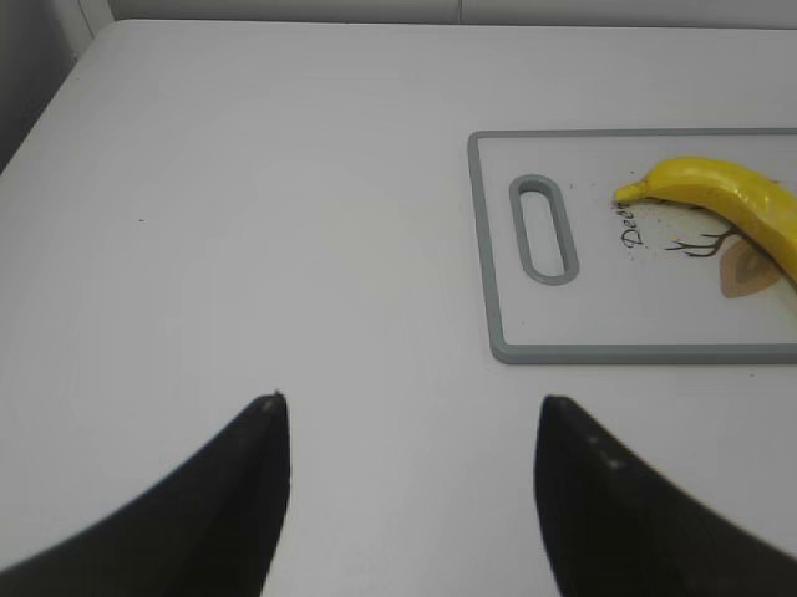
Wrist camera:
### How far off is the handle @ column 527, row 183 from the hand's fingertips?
389 mm in a straight line.

